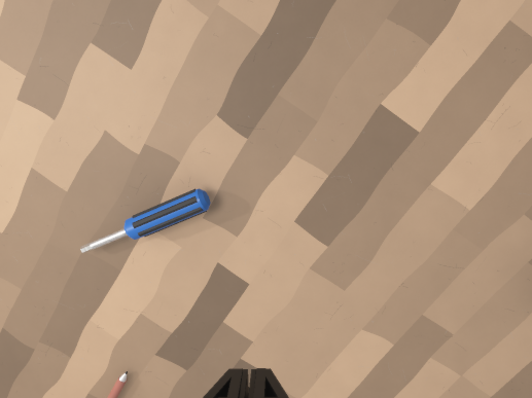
Input: For the next grasp on the screwdriver located at 157,218, shift left or shift right? Reply in plain English.
Output: Left, no doubt.
Input: For the next grasp on pixel 46,123, shift left or shift right? Reply in plain English.
Output: Left, no doubt.
Input: For the next grasp on pixel 50,60, shift left or shift right? Reply in plain English.
Output: Left, no doubt.
Input: How far forward, along the gripper's axis, is pixel 50,60 from the tips of the jaws? In m, please. Reply in plain English.
Output: Pixel 50,60: 0.236 m.
Input: How far from the camera would you say the screwdriver located at 157,218 is? In m, please. Reply in plain English.
Output: Around 0.342 m.
Input: Project the fingertip-to-pixel 46,123 vector onto the approach axis: how long is it? In m, please. Reply in plain English.
Output: About 0.239 m, forward only.
